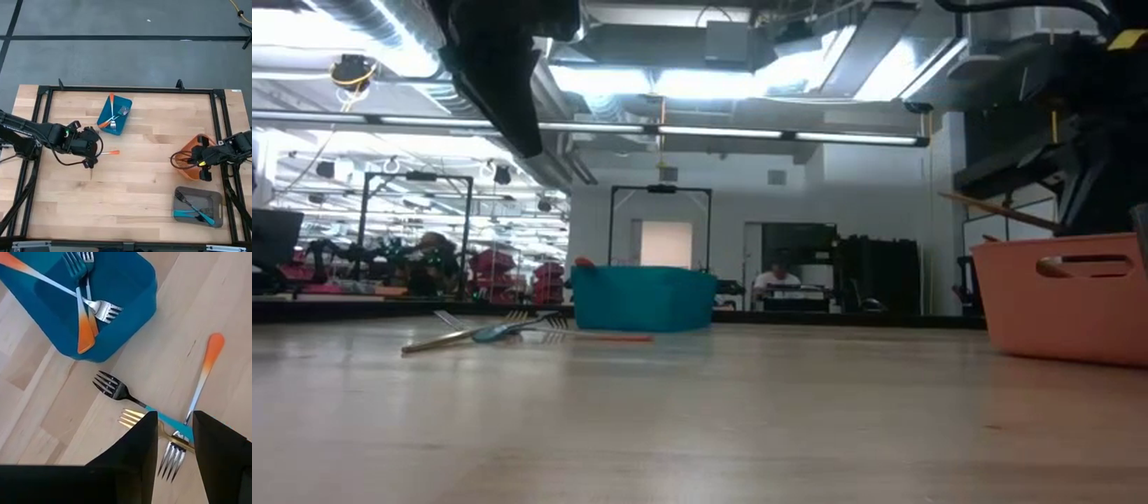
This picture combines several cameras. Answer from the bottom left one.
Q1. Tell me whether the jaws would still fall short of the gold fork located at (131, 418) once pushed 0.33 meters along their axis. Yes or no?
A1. No

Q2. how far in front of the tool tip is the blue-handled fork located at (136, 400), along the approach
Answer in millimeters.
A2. Around 145 millimeters

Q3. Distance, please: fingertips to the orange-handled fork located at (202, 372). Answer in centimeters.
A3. Around 16.1 centimeters

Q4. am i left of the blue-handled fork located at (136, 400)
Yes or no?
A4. No

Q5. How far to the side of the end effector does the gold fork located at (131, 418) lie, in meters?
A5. 0.037 meters left

